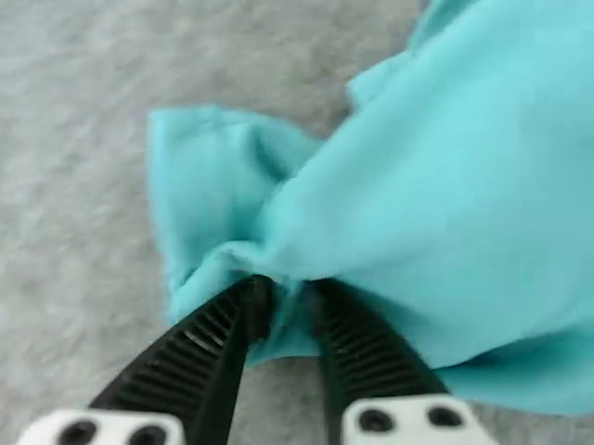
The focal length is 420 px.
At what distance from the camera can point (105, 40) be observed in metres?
0.122

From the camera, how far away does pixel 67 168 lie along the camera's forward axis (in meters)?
0.122

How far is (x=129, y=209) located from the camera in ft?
0.403

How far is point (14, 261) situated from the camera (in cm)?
12.2

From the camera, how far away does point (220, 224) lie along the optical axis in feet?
0.393

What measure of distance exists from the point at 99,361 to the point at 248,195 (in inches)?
2.54

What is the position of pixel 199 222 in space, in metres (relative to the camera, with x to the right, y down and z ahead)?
(-0.025, 0.002, 0.119)

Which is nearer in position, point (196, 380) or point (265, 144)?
point (196, 380)

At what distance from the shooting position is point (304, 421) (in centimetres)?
12.7

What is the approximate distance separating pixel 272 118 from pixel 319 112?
14mm

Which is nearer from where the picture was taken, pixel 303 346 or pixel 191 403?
pixel 191 403

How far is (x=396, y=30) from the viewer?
5.01 inches

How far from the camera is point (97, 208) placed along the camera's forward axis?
4.83 inches

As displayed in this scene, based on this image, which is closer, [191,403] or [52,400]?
[191,403]

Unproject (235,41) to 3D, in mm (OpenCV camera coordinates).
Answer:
(-15, -52, 125)

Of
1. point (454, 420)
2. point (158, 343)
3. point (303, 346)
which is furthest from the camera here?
point (303, 346)

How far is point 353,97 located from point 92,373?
11.1 cm

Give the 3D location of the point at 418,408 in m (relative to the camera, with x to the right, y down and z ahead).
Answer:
(0.023, 0.034, 0.075)

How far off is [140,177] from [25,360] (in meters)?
0.062

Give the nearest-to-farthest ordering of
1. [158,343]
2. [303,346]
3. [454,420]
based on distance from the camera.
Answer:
1. [454,420]
2. [158,343]
3. [303,346]

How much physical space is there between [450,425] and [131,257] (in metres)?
0.092

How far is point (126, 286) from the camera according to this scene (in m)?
0.123

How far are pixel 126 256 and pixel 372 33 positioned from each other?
98 mm
